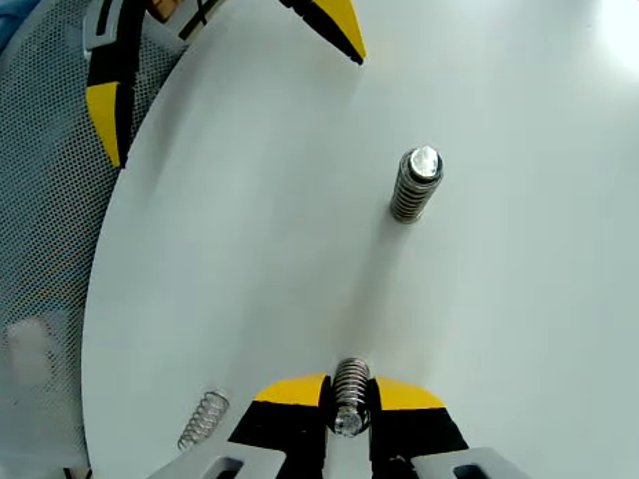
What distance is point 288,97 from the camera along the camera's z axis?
0.177 meters

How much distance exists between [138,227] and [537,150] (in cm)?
27.8

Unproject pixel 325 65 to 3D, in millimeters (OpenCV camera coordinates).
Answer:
(2, -121, 177)

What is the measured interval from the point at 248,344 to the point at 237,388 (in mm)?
30

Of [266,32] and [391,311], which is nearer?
[391,311]

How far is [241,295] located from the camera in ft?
0.527

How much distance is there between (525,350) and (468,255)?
6.9 cm

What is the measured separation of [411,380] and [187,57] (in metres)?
0.296

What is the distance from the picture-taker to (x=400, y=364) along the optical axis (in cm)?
14.2

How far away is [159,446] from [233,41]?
1.066 ft

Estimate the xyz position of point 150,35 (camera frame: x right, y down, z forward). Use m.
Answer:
(-0.148, -0.171, 0.172)

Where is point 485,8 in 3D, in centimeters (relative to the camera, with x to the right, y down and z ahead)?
(14.5, -21.0, 17.0)

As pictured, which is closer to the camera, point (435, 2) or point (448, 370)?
point (448, 370)

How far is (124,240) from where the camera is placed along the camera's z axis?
18.1 cm

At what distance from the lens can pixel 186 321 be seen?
0.537ft

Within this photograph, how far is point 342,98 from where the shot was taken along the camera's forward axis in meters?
0.171

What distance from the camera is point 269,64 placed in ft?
0.607

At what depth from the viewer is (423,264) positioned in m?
0.148

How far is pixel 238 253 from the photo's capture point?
0.540 feet

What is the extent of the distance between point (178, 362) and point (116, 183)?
14.6cm

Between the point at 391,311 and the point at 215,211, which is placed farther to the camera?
the point at 215,211
